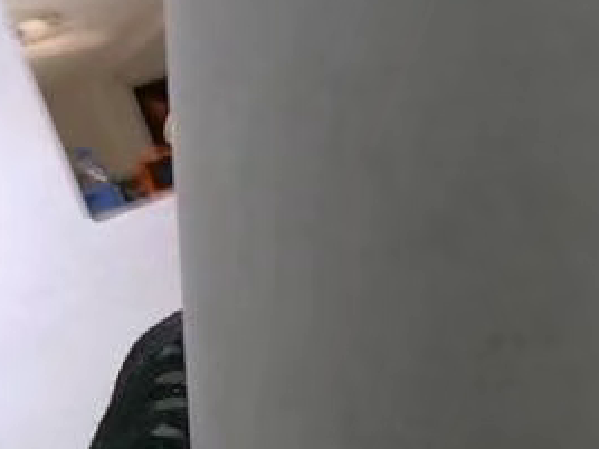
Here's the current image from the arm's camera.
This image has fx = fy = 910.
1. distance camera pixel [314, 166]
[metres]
0.053 metres
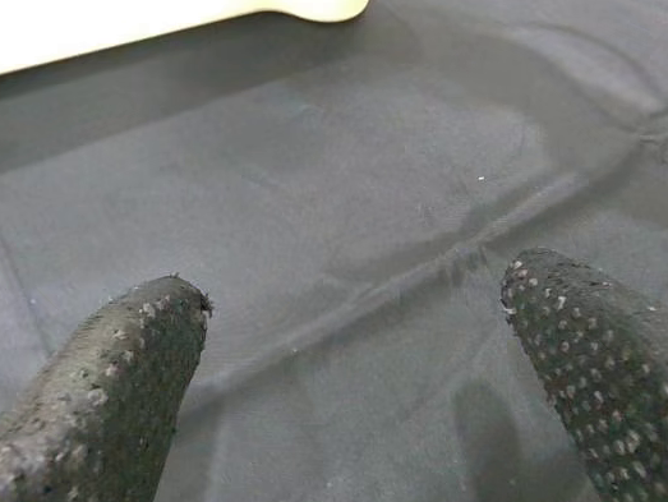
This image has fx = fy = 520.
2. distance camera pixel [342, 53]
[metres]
0.293 metres
